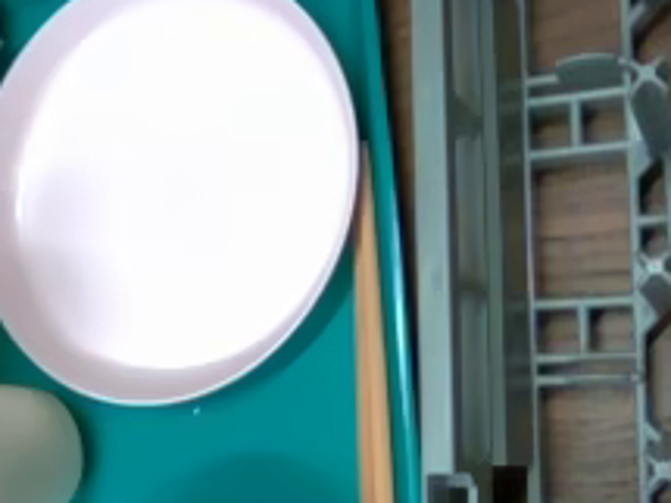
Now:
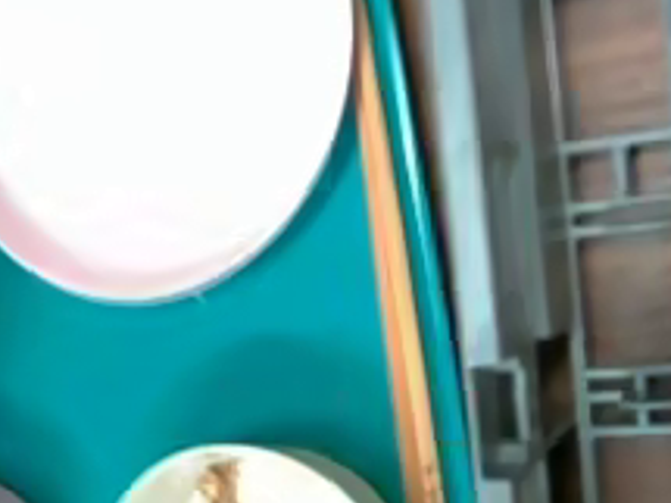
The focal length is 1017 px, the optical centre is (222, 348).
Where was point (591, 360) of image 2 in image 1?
[546, 500]
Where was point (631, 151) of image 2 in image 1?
[594, 313]
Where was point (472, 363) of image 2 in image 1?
[427, 471]
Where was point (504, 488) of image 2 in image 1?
out of view
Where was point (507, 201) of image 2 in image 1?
[472, 335]
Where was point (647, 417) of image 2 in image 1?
out of view
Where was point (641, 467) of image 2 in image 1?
out of view
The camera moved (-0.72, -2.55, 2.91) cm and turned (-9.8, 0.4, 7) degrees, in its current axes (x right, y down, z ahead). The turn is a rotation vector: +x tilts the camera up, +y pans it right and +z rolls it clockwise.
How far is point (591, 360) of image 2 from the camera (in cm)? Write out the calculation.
Match in image 1: (546, 500)
Lens distortion: small
With the camera's turn undone = (546, 500) rotated by (9.8, -0.4, -7) degrees = (541, 286)
Disparity in y = 286 - 360 = -74 px
Pixels from centre = 286 - 348 = -62 px
Depth = (focal length * move down - pixels from centre * move ahead) / disparity = (1017 * (-2.55) - (-62) * 2.91) / (-74) = (-2593.35 - (-180.42)) / (-74) = -2412.93 / (-74) = 32.6 cm
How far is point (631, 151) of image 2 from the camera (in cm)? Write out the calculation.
Match in image 1: (594, 313)
Lens distortion: small
With the camera's turn undone = (594, 313) rotated by (9.8, -0.4, -7) degrees = (577, 91)
Disparity in y = 91 - 151 = -60 px
Pixels from centre = 91 - 348 = -257 px
Depth = (focal length * move down - pixels from centre * move ahead) / disparity = (1017 * (-2.55) - (-257) * 2.91) / (-60) = (-2593.35 - (-747.87)) / (-60) = -1845.48 / (-60) = 30.8 cm
